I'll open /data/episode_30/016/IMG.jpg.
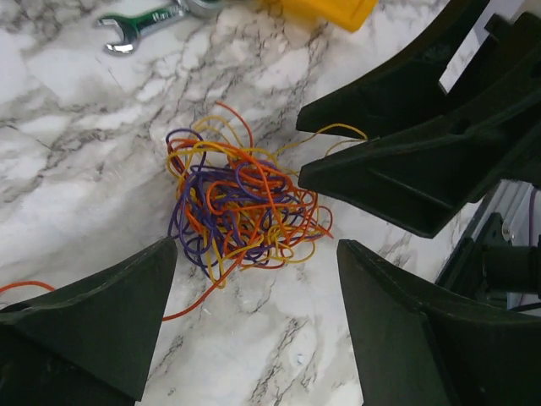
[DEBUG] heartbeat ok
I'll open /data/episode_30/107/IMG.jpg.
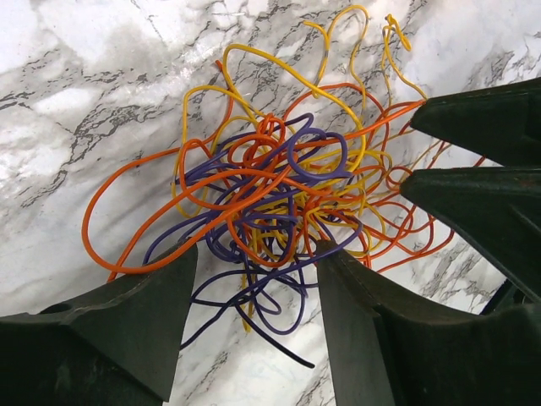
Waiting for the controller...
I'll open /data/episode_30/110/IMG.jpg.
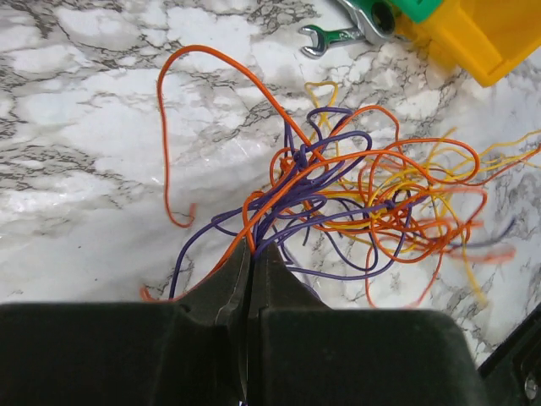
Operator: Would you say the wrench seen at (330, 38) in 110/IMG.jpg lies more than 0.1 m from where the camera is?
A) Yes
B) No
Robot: A
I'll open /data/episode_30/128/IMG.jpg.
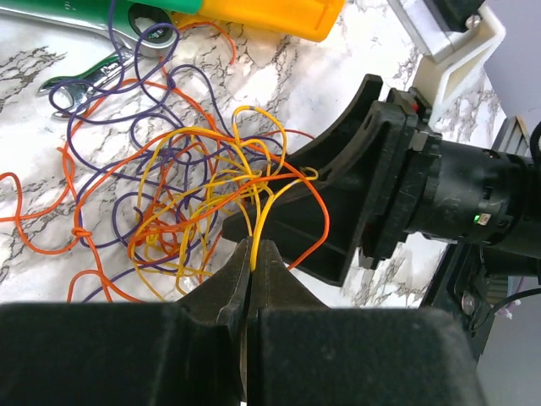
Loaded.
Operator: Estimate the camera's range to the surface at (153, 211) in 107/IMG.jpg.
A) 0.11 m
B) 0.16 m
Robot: B
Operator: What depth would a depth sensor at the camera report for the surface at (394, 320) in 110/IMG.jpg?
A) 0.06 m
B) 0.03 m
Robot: B
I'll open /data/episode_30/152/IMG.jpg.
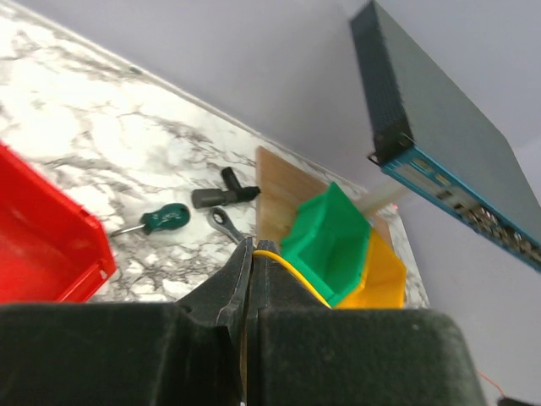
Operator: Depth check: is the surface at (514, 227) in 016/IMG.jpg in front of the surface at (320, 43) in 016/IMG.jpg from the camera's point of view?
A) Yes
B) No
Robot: B
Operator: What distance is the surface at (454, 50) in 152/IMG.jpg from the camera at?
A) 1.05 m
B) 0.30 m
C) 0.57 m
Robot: C
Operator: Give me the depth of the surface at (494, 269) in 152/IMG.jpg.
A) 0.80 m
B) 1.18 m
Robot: A
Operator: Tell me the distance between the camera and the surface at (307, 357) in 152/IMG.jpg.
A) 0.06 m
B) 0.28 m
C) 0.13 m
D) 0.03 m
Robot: D
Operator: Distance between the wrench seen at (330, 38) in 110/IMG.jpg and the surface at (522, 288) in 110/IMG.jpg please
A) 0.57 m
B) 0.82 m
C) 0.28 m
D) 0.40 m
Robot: D
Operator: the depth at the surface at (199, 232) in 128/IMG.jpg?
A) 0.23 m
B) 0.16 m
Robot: A
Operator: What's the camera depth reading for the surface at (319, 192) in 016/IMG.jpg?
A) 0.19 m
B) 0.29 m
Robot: A
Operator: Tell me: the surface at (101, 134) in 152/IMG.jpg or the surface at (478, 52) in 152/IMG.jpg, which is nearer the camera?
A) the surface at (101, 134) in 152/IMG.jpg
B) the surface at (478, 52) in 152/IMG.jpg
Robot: A
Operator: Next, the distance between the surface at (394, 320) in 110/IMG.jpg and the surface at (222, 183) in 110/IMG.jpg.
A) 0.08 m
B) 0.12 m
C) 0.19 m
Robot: C
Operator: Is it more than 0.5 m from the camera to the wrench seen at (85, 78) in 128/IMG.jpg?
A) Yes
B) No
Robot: B
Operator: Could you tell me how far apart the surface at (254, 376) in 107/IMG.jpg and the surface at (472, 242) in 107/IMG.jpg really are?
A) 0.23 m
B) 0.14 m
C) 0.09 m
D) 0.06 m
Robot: B
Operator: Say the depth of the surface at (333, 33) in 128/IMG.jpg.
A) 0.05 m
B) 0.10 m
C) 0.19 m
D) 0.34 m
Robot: D
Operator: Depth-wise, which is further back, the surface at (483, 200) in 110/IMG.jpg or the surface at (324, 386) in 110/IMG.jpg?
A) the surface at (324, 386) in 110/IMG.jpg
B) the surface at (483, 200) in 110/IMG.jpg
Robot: B
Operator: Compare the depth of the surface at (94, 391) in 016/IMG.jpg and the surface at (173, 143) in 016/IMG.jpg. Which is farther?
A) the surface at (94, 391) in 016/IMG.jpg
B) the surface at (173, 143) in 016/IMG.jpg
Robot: B
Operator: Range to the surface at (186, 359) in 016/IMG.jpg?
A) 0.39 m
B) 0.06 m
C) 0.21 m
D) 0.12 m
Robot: C
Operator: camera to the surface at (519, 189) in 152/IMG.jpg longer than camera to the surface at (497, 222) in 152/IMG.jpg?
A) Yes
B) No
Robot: A
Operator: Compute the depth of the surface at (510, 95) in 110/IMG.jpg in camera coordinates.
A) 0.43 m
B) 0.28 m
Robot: A
